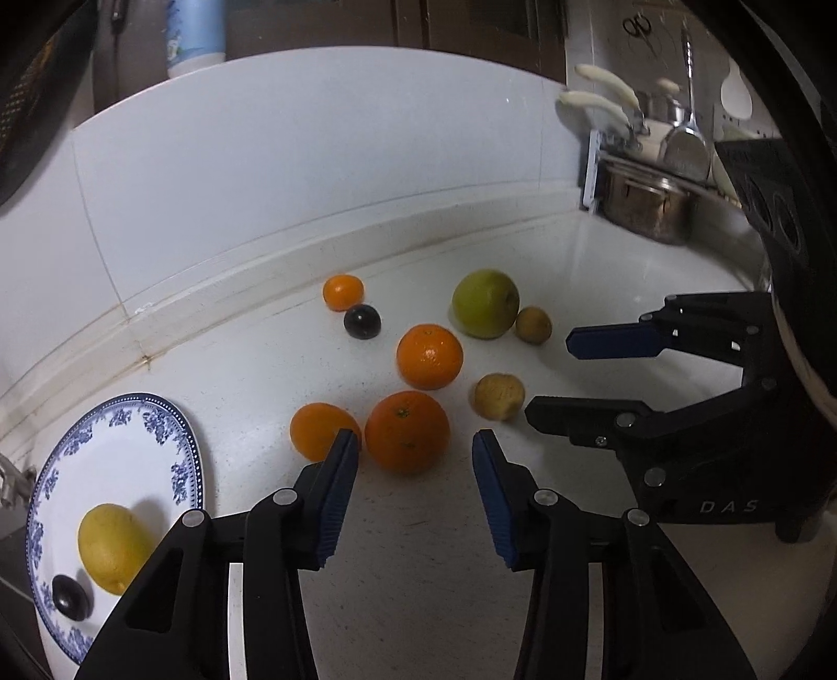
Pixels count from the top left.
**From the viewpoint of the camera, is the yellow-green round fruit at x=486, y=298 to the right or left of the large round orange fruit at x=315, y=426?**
right

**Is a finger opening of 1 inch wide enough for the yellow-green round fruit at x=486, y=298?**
No.

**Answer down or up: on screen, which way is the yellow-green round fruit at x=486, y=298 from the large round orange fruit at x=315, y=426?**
up

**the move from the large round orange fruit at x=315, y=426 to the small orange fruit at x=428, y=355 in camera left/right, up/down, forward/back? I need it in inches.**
right 2, then up 1, then forward 1

